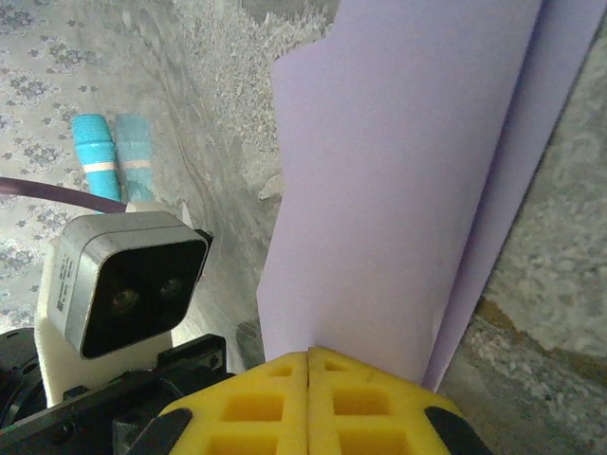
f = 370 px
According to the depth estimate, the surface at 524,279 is 58 millimetres from the camera.
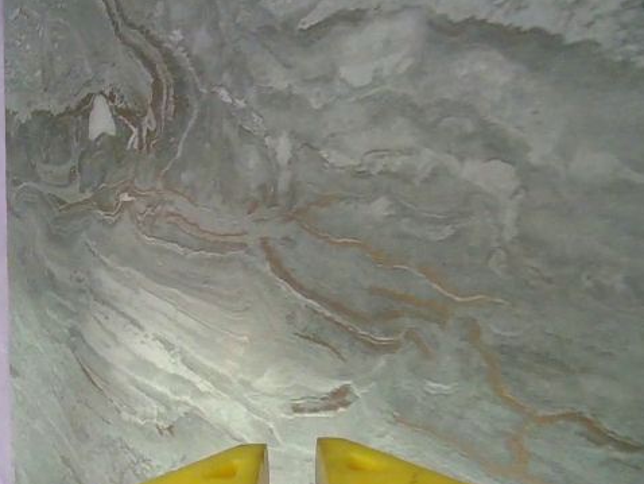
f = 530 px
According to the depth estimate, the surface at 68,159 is 234 millimetres from the camera.
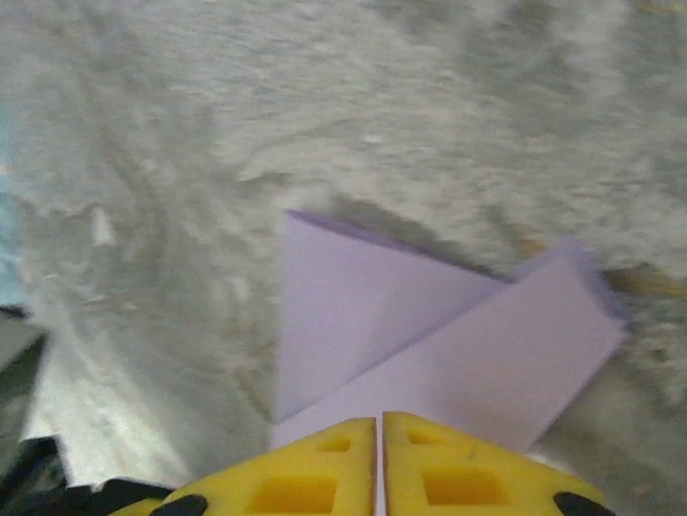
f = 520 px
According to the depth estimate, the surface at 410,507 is 62 millimetres from the camera.
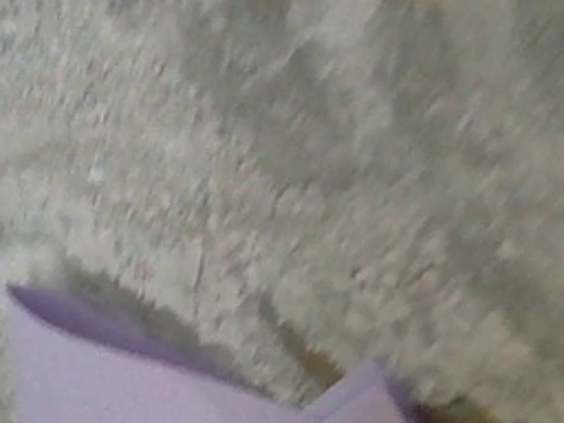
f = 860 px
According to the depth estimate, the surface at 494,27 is 70 millimetres from the camera.
